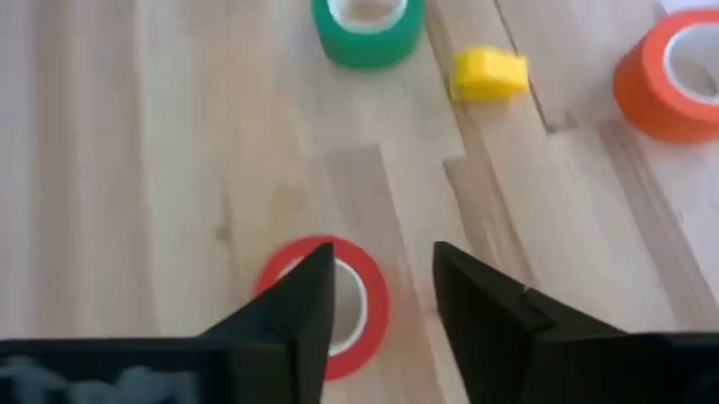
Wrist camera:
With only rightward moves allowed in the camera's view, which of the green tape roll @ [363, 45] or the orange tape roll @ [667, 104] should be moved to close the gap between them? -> the green tape roll
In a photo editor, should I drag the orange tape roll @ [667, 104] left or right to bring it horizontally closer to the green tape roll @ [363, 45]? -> left
